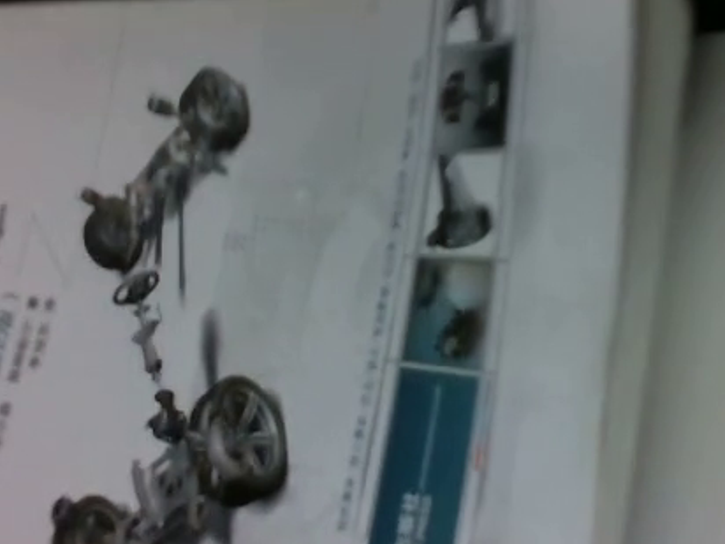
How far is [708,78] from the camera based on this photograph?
276 millimetres

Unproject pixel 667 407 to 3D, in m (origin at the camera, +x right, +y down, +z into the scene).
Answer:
(0.075, 0.033, 0.257)

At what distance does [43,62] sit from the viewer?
13.87 inches

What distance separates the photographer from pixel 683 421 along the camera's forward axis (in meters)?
0.254

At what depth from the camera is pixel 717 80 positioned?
275 mm

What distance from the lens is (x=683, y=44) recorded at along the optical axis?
260 mm

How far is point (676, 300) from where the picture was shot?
264mm

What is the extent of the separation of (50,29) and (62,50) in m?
0.010

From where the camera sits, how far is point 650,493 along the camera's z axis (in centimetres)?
25.3

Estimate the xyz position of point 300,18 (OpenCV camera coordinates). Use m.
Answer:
(-0.017, -0.070, 0.305)

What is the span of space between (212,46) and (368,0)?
53 mm

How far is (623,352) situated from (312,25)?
0.127m

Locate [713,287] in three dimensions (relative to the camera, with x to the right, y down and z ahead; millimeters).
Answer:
(87, 4, 260)

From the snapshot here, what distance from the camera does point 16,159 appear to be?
1.141 ft

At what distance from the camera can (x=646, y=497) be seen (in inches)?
9.97
